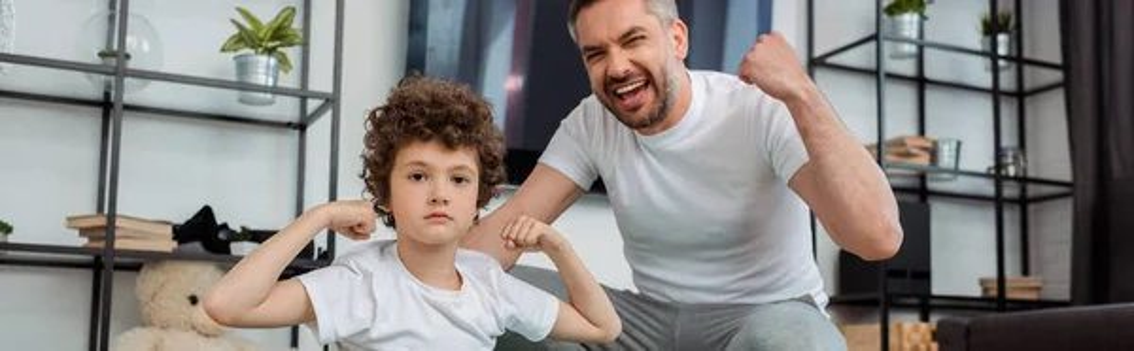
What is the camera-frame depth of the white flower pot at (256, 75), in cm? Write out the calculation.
Opposite edges: (257, 54), (257, 106)
True size across the view ≈ 12.3 cm
Apparent size = 106 - 54 = 52 px
Focal length ≈ 1270 px
Distance from the camera = focal length × true size / apparent size = 1270 × 12.3 / 52 = 300.4 cm
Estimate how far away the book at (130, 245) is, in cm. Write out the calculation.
Opposite edges: (86, 242), (176, 246)
True size across the view ≈ 19.8 cm
Apparent size = √((176 - 86)² + (246 - 242)²) = 90 px
Distance from the camera = focal length × true size / apparent size = 1270 × 19.8 / 90 = 279.4 cm
